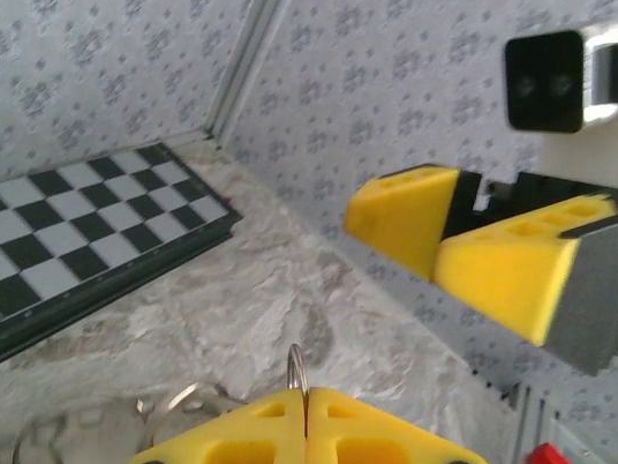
1. distance camera point (511, 270)
Reply in plain English.
It's roughly 138 millimeters from the lens.
2. Any idea how far point (370, 112) is from point (210, 378)? Reply in plain English.
Roughly 488 millimeters in a straight line.
3. From the camera, how far is point (370, 112)? Reply in plain English.
Approximately 753 millimeters.
4. what depth is point (488, 284) at
Reply in plain English.
About 141 millimeters from the camera.
5. Let me check the distance from point (489, 350) to point (488, 284). Reply in plain English.
722 millimeters or so.
